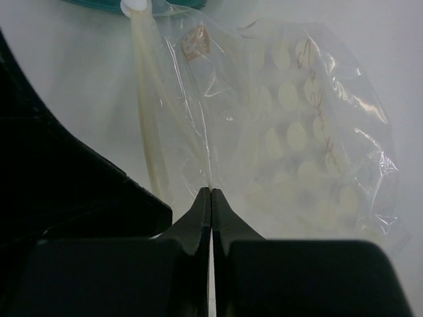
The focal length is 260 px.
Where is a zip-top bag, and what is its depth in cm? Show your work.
Pixel: (291, 126)
Edge pixels: (139, 112), (391, 141)
Size in the image = √((391 - 139)² + (141 - 112)²) = 254 px
Actual size ≈ 29.2 cm
Distance = focal length × actual size / size in the image = 260 × 29.2 / 254 = 29.9 cm
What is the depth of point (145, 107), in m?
0.281
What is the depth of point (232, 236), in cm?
8.0
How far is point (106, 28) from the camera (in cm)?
28.4
